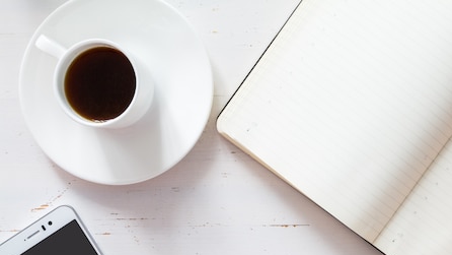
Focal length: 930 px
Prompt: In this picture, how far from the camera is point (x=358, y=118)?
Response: About 25.2 inches

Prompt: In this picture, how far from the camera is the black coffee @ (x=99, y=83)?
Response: About 25.2 inches

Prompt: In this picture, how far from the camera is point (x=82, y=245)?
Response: About 26.7 inches

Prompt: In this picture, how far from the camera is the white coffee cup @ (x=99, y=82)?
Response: About 25.2 inches

